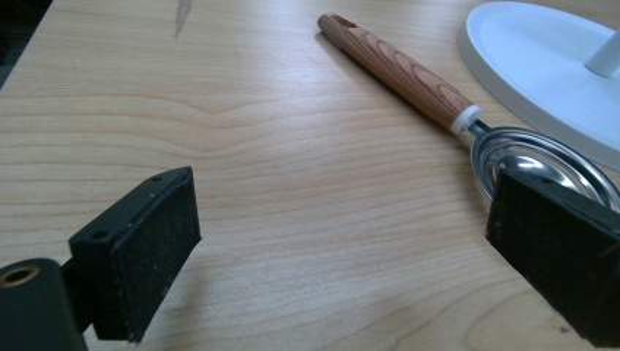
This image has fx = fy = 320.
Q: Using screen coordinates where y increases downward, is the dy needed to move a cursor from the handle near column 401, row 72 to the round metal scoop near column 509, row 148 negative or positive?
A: Positive.
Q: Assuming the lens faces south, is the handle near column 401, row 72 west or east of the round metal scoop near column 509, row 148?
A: East.
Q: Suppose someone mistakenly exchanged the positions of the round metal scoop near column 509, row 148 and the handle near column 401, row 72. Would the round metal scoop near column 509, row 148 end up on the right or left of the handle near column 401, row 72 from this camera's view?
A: Left.
